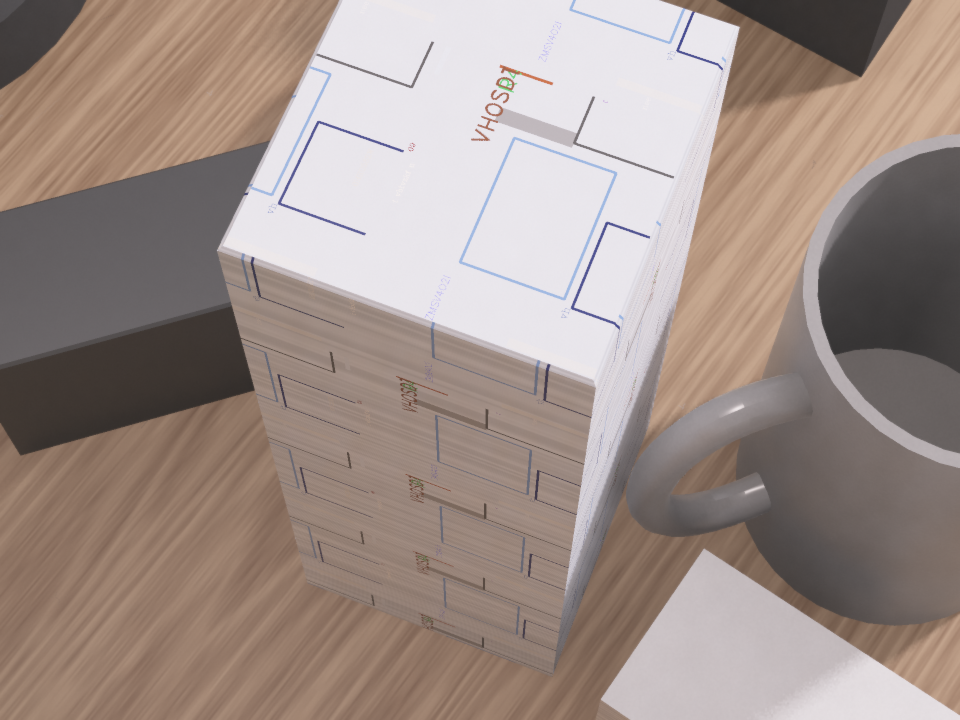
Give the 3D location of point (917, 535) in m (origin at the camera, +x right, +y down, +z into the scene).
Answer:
(0.094, 0.038, 0.435)

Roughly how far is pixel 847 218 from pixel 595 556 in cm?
11.1

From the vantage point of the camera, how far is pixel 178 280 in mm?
474

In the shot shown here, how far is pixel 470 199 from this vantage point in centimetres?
32.8

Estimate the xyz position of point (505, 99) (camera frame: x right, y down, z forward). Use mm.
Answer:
(4, -43, 335)

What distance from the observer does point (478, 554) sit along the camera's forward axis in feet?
1.388

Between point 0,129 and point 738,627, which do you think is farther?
point 0,129

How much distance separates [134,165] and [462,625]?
0.161m

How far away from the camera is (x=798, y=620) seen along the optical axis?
0.451 meters

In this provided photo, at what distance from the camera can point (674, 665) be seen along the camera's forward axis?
1.467ft

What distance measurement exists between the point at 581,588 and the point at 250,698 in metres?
0.086

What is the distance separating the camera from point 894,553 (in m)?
0.449

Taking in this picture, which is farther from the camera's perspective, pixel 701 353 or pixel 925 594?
pixel 701 353

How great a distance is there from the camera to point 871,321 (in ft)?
1.661

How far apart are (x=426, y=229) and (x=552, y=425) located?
0.040 m

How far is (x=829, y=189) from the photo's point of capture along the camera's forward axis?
54.6 cm

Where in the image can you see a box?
(472, 294)

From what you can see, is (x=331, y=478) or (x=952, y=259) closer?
(x=331, y=478)
